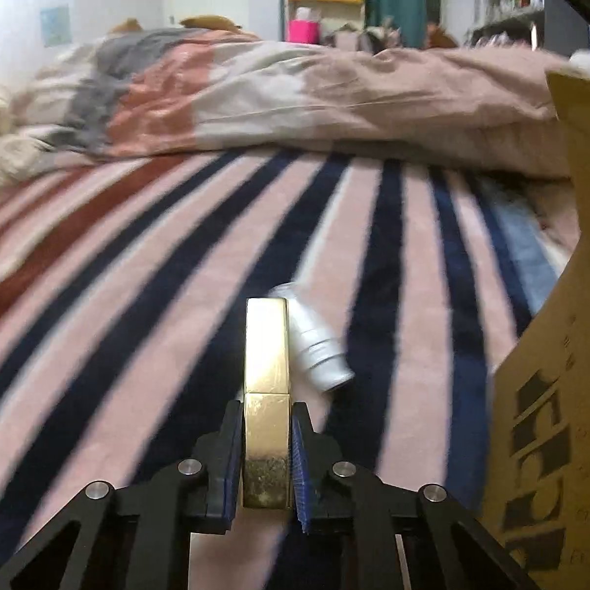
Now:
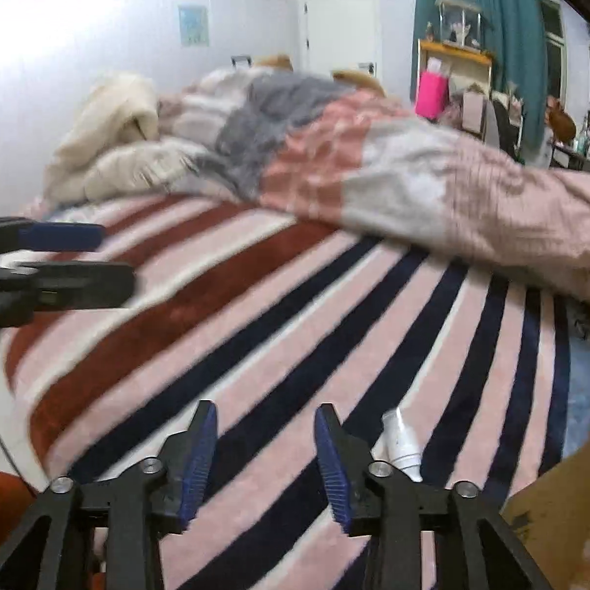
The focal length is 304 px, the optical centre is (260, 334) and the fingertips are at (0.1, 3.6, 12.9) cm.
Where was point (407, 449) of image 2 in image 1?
[317, 336]
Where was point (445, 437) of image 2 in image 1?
[369, 314]
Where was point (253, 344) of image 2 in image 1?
[92, 276]
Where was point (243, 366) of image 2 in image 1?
[83, 302]
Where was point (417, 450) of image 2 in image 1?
[332, 336]
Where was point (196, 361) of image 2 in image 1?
[36, 315]
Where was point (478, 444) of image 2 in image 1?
[420, 313]
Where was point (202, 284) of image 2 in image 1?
[48, 242]
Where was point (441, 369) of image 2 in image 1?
[340, 240]
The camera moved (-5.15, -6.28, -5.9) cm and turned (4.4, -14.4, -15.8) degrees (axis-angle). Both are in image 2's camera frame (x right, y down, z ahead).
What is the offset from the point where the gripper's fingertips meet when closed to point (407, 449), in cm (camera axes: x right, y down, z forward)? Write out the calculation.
Match in image 1: (317, 336)
Lens distortion: too large to triangulate
Depth by eye ≈ 19.3 cm
Right of the camera ≈ 10.8 cm
Down from the camera ≈ 8.5 cm
From the fingertips = (right, down, depth) - fingertips = (10.8, 8.5, 19.3) - (0.1, 3.6, 12.9) = (10.7, 4.9, 6.4) cm
Between the fingers? no
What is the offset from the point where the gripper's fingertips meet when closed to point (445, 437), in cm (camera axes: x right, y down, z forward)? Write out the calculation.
Match in image 1: (369, 314)
Lens distortion: too large to triangulate
Depth by eye ≈ 21.3 cm
Right of the camera ≈ 15.7 cm
Down from the camera ≈ 8.8 cm
From the fingertips = (right, down, depth) - fingertips = (15.7, 8.8, 21.3) - (0.1, 3.6, 12.9) = (15.6, 5.2, 8.4) cm
Between the fingers? no
